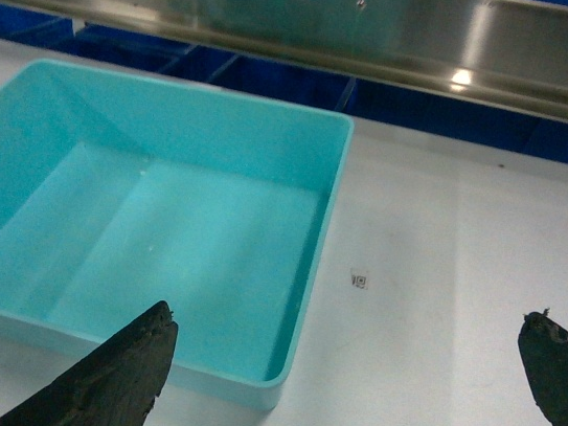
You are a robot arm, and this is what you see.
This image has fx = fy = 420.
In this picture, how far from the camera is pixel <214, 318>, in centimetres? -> 36 cm
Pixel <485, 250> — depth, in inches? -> 16 in
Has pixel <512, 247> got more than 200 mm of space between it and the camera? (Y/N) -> Y
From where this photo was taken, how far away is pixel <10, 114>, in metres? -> 0.40 m
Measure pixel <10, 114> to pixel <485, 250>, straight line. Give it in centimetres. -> 48 cm
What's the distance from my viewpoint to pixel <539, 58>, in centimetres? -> 40 cm
